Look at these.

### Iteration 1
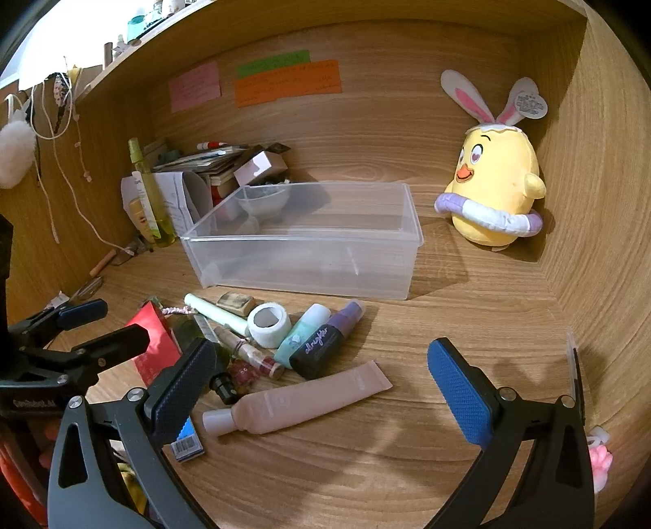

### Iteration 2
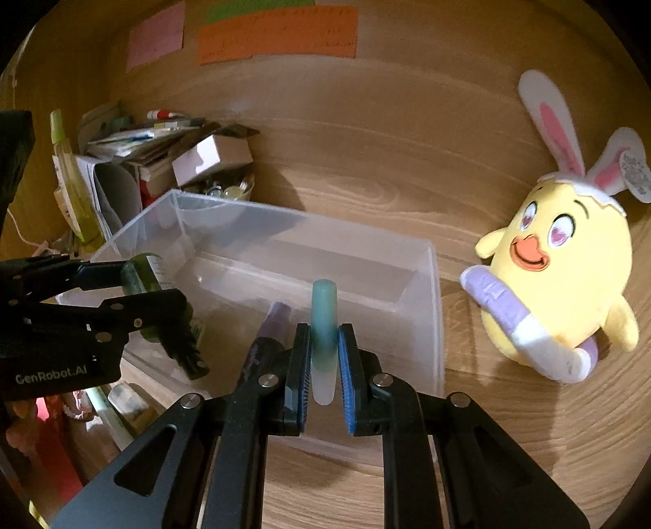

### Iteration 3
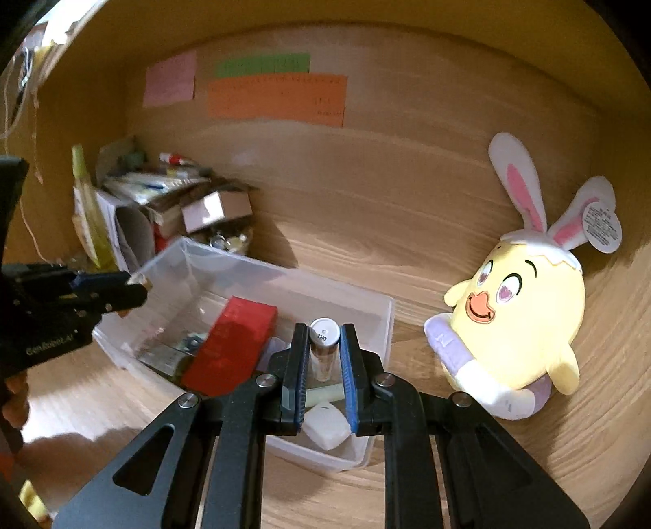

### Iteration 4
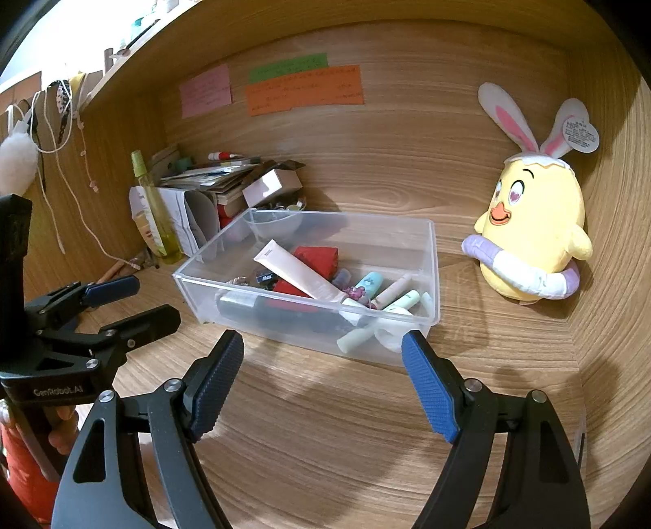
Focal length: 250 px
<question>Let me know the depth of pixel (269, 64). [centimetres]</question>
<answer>30.8</answer>
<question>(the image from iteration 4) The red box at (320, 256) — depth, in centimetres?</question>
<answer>32.0</answer>
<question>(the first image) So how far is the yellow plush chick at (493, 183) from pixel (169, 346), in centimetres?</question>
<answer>39.9</answer>
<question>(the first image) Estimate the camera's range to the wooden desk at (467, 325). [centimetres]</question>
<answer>21.7</answer>
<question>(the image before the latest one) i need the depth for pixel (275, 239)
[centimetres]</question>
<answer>37.6</answer>
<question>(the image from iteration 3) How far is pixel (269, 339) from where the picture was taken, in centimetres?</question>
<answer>24.5</answer>
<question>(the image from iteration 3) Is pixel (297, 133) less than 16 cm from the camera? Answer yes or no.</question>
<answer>No.</answer>
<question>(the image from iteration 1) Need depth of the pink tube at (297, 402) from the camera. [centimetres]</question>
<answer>16.9</answer>
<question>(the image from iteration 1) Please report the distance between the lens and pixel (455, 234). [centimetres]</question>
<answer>35.1</answer>
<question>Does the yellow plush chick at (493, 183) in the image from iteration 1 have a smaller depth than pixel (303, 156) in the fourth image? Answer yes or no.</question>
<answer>Yes.</answer>
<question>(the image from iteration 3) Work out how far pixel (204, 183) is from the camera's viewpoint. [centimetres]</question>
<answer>29.4</answer>
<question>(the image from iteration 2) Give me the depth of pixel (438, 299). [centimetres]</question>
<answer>14.6</answer>
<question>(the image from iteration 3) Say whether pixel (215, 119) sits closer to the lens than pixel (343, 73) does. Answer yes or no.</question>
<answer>No.</answer>
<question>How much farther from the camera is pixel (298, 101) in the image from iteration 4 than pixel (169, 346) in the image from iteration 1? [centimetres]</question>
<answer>13.8</answer>
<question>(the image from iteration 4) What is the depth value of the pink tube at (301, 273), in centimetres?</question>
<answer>27.3</answer>
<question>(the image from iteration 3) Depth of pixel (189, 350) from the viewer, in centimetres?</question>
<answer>21.9</answer>
